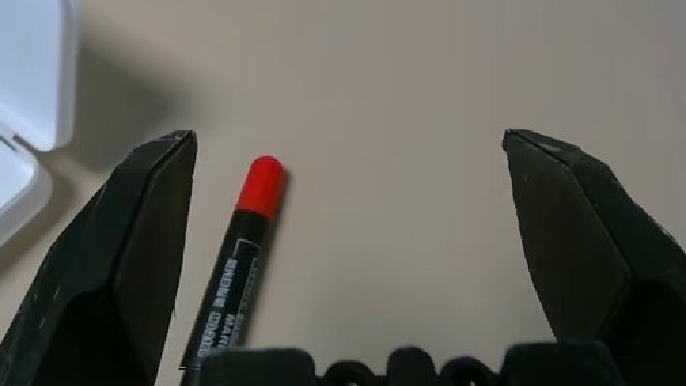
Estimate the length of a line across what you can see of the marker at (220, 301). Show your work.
Real size: about 2.2 cm
Edge pixels: (204, 296), (252, 312)
Apparent size = sqrt((252 - 204)^2 + (312 - 296)^2) = 51 px
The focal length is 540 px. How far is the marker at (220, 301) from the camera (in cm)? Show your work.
Depth = focal length * real size / apparent size = 540 * 2.2 / 51 = 23.3 cm
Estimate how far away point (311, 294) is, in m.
0.225
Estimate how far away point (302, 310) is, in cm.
22.1
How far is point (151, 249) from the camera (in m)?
0.088
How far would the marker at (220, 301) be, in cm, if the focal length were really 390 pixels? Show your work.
Depth = focal length * real size / apparent size = 390 * 2.2 / 51 = 16.8 cm
